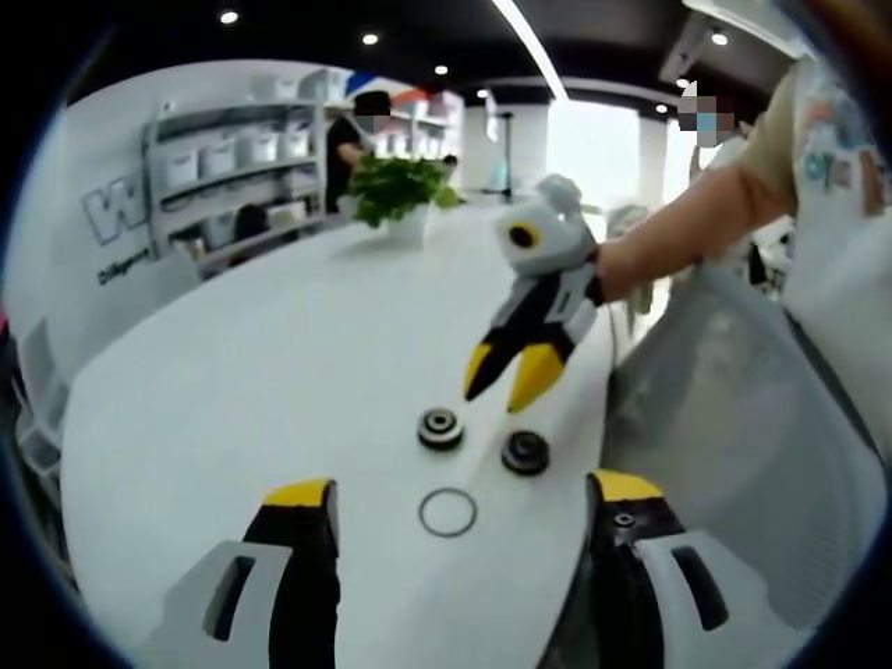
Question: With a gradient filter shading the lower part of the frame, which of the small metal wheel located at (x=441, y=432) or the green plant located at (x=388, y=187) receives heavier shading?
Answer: the small metal wheel

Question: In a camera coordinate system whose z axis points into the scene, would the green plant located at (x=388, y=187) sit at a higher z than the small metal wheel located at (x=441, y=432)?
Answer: yes

